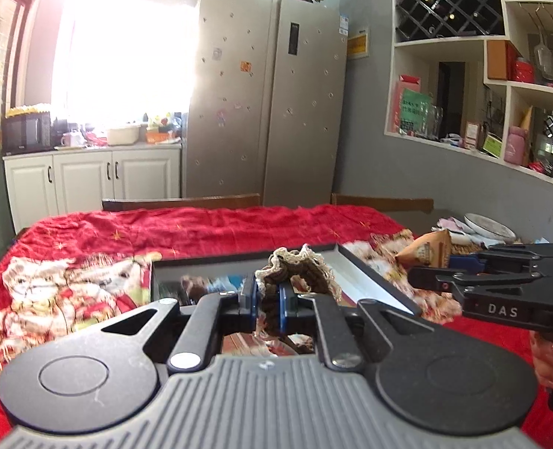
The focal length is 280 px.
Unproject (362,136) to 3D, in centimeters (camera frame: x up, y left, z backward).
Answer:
(52.2, -51.8, -153.9)

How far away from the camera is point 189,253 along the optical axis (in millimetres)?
486

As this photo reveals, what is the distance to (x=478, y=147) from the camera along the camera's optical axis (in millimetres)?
942

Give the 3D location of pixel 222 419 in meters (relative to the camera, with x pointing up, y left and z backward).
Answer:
(-0.036, 0.010, -0.041)

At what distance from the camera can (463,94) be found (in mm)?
1880

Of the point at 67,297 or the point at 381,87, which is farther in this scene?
the point at 381,87

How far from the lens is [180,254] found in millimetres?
476

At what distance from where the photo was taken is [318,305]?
9.4 centimetres

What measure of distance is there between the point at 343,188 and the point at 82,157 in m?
1.722

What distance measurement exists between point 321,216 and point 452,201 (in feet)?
2.368

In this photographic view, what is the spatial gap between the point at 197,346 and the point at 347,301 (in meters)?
0.353

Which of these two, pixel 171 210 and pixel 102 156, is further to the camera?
pixel 102 156

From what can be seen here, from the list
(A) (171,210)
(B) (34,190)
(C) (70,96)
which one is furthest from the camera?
(C) (70,96)

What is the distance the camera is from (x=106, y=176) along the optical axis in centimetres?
153.2

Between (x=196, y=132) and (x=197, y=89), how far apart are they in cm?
22.8

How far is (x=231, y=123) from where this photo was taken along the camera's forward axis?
1379 millimetres

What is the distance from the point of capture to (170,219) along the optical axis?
58.6cm

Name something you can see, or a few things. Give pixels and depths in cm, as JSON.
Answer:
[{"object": "wine rack", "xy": [448, 12], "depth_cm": 78.5}]
